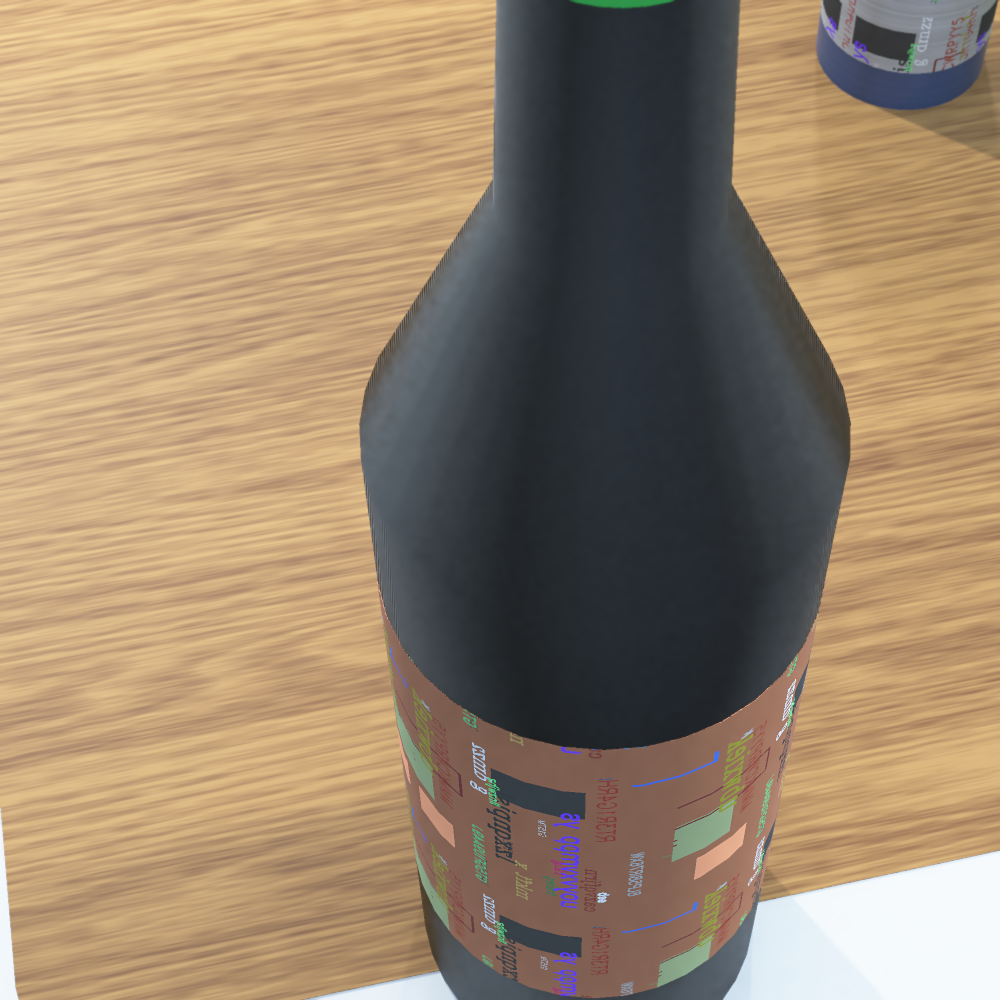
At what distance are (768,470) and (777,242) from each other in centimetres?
30.2

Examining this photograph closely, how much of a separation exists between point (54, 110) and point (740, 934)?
33.6 cm

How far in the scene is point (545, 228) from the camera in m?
0.26

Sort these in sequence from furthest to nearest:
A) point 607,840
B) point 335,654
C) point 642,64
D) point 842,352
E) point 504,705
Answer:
point 842,352
point 335,654
point 607,840
point 504,705
point 642,64

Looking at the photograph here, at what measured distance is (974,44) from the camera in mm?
594

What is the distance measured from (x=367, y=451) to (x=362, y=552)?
21.6 cm

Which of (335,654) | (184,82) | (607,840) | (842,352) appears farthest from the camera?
(184,82)

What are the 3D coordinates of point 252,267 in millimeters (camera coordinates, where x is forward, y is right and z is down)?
(578, -70, -66)

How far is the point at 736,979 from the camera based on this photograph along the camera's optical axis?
45.8 cm

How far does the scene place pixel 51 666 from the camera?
0.51m

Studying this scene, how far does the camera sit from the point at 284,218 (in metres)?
0.59

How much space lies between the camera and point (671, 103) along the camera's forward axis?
0.784 ft

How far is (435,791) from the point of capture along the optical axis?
367 mm

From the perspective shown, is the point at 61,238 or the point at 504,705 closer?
the point at 504,705

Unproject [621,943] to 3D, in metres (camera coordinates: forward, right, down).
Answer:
(0.391, 0.023, 0.085)

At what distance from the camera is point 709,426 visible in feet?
0.91

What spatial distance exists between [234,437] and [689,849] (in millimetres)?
225

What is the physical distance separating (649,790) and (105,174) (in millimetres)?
332

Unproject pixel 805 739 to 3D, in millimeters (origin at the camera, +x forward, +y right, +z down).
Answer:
(490, 74, 58)

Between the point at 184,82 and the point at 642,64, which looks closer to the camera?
the point at 642,64

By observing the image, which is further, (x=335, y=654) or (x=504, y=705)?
(x=335, y=654)

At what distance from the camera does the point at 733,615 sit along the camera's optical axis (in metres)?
0.30

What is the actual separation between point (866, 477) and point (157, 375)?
194 millimetres
